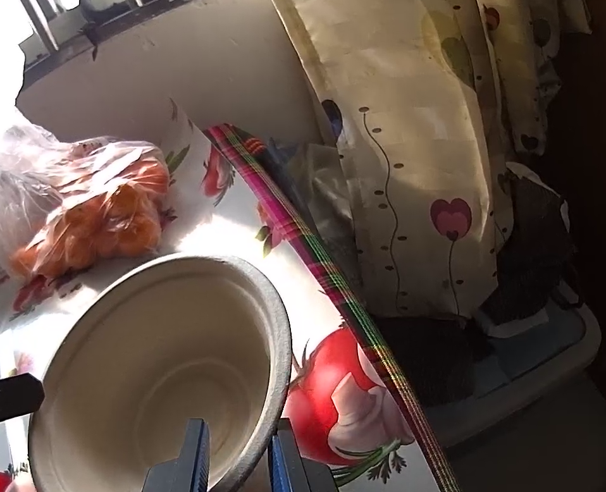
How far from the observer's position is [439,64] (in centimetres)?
29.9

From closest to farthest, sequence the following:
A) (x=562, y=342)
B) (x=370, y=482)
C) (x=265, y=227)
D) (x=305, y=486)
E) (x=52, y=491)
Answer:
(x=305, y=486)
(x=52, y=491)
(x=370, y=482)
(x=265, y=227)
(x=562, y=342)

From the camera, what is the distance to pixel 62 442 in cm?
13.2

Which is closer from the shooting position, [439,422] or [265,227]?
[265,227]

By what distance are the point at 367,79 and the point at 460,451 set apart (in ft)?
2.485

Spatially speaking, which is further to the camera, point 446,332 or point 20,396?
point 446,332

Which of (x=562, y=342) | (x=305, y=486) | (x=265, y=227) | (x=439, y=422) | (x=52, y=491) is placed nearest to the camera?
(x=305, y=486)

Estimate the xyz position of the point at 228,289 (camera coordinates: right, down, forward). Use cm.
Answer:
(-3.4, 2.0, 17.4)

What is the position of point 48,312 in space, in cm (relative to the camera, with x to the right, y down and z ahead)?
(-23.8, 5.3, 30.6)

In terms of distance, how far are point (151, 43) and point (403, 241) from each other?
1.490 ft

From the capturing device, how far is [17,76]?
0.843 ft

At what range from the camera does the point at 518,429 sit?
0.728 metres

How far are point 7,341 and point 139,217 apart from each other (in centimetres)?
18.3

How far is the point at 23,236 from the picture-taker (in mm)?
332

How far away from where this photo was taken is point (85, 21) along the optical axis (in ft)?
1.607

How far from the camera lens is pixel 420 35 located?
0.293 meters

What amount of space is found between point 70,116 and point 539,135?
2.623 ft

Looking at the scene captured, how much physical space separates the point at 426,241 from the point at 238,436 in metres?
0.292

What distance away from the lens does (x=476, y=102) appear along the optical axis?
1.023 ft

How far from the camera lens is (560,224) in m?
0.481

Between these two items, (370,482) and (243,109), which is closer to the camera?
(370,482)

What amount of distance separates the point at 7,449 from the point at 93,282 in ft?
0.563

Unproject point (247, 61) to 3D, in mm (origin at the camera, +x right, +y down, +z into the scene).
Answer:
(-74, -295, 562)
